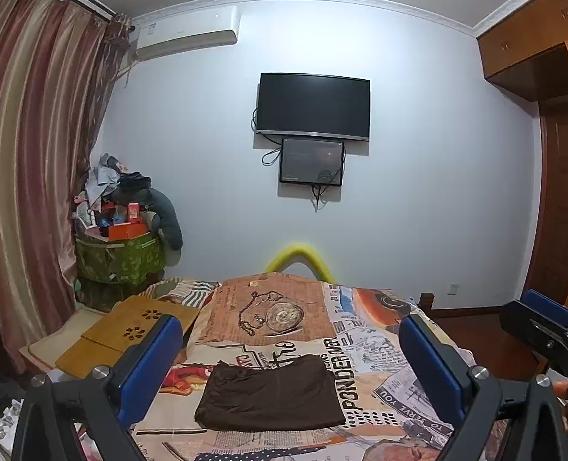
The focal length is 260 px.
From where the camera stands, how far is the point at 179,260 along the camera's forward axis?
1838 millimetres

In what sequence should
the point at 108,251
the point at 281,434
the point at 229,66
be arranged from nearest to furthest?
1. the point at 281,434
2. the point at 108,251
3. the point at 229,66

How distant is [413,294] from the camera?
1.768 meters

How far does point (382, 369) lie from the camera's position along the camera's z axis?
50.6cm

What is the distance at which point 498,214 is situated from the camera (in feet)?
5.238

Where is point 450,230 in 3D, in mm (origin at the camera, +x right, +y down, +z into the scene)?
(1231, -10, 1660)

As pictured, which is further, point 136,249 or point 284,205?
point 284,205

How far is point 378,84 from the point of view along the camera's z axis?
151.7cm

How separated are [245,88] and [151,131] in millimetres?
766

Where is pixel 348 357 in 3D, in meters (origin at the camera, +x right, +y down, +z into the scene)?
(0.155, 0.305, 0.562)

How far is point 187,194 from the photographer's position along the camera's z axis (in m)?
1.744

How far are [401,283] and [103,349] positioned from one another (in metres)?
1.835

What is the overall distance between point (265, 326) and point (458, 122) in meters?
1.902

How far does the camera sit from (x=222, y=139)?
65.51 inches

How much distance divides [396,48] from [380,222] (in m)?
1.336

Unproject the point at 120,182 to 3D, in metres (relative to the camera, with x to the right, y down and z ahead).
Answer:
(-1.095, -0.336, 1.489)

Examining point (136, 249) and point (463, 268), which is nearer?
point (136, 249)

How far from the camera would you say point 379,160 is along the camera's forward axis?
5.305 ft

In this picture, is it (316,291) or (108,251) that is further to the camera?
(108,251)

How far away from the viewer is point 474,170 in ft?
5.123

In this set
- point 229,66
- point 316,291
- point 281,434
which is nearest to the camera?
point 281,434

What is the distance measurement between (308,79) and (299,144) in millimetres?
451

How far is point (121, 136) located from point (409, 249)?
7.745 ft
